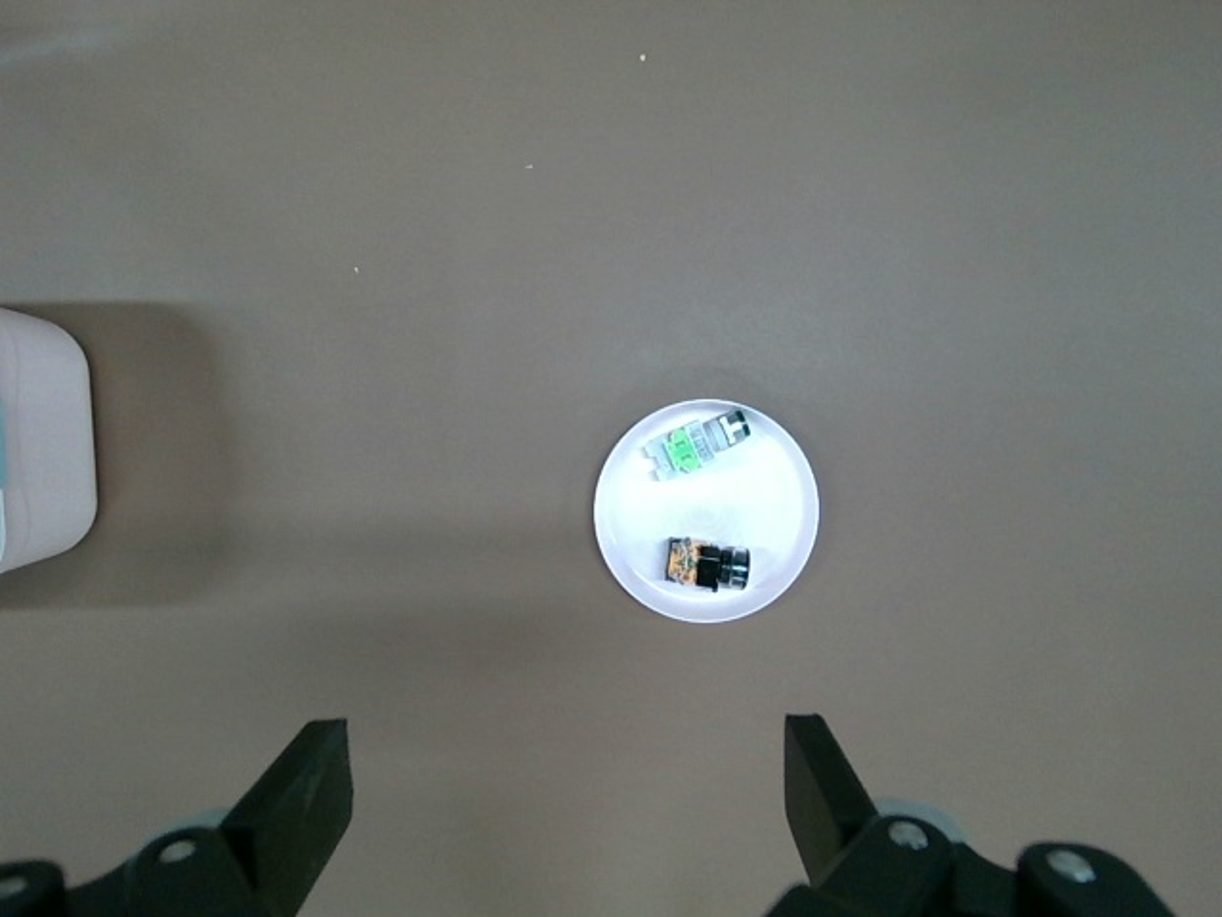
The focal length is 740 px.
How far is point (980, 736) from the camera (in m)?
0.636
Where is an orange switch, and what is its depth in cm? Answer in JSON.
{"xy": [703, 564], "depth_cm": 60.1}
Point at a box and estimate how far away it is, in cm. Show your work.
Position in the image: (39, 449)
Edge pixels: (49, 321), (49, 556)
Apparent size = 556 - 321 = 235 px
True size: about 18.6 cm
Distance from the camera = focal length * true size / apparent size = 740 * 18.6 / 235 = 58.6 cm
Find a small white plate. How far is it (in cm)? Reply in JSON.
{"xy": [768, 501], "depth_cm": 62.3}
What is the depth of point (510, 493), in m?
0.627
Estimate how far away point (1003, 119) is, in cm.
60.5
